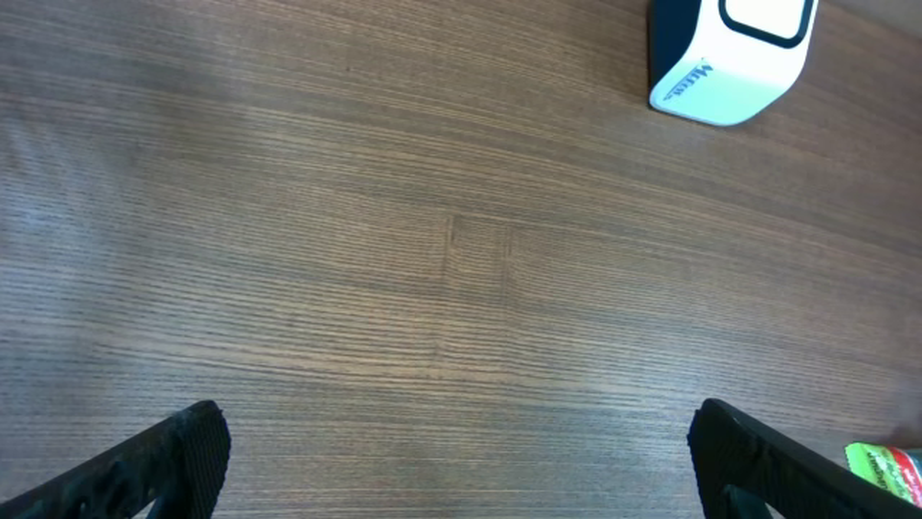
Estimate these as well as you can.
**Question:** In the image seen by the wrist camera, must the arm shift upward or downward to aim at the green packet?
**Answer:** Shift down.

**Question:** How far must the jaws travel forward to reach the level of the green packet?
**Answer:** About 6.1 inches, forward only.

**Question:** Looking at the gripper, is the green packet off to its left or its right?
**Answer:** Right for the green packet.

